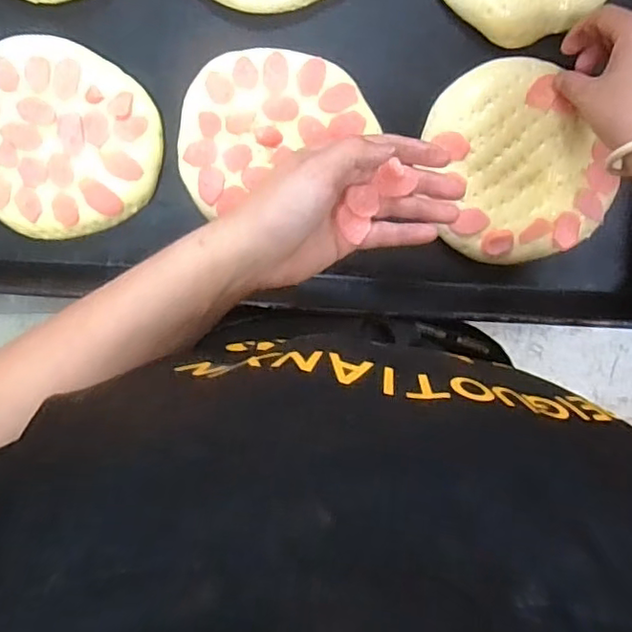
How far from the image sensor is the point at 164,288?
314 mm

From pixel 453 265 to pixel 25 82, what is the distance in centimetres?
35.0

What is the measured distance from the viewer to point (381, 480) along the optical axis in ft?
0.615

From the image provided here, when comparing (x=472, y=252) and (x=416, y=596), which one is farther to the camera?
(x=472, y=252)

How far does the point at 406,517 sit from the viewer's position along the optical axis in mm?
177

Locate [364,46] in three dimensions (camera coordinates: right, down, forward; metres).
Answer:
(0.038, -0.211, 0.437)

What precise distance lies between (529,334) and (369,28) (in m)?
1.087

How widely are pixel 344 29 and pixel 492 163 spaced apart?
154 mm

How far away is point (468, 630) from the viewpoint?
15.0 centimetres

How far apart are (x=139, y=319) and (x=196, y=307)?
1.14 inches

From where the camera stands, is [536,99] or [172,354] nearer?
[172,354]

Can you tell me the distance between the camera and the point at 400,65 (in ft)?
1.440

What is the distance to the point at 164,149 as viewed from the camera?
45.4 centimetres

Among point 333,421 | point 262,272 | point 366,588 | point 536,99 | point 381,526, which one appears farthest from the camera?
point 536,99

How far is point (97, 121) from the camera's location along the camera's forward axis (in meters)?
0.433

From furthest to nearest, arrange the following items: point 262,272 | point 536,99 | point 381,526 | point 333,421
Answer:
point 536,99 > point 262,272 > point 333,421 > point 381,526

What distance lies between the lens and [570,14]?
0.398 metres

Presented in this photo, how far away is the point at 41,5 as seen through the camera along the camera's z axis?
425 mm

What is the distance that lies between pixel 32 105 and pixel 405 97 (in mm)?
279

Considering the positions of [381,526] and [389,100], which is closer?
[381,526]

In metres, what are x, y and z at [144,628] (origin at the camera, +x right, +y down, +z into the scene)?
(-0.037, 0.066, 0.145)

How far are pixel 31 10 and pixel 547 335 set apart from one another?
4.049 feet

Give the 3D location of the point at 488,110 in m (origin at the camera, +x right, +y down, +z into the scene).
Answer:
(0.126, -0.151, 0.413)
